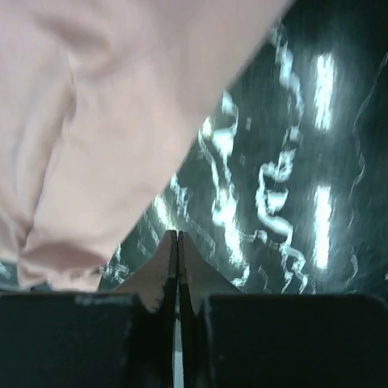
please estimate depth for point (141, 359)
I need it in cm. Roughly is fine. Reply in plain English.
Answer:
From the viewpoint of this photo, point (141, 359) is 5 centimetres away.
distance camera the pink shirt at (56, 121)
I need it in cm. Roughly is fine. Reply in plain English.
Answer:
The camera is separated from the pink shirt at (56, 121) by 22 centimetres.
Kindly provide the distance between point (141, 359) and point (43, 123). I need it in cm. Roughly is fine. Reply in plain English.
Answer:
Between point (141, 359) and point (43, 123), the distance is 22 centimetres.
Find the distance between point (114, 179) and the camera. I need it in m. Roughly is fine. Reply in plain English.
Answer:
From the lens, point (114, 179) is about 0.24 metres away.
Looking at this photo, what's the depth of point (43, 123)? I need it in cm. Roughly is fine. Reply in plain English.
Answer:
The camera is separated from point (43, 123) by 23 centimetres.
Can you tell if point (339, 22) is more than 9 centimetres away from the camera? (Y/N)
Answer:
Y
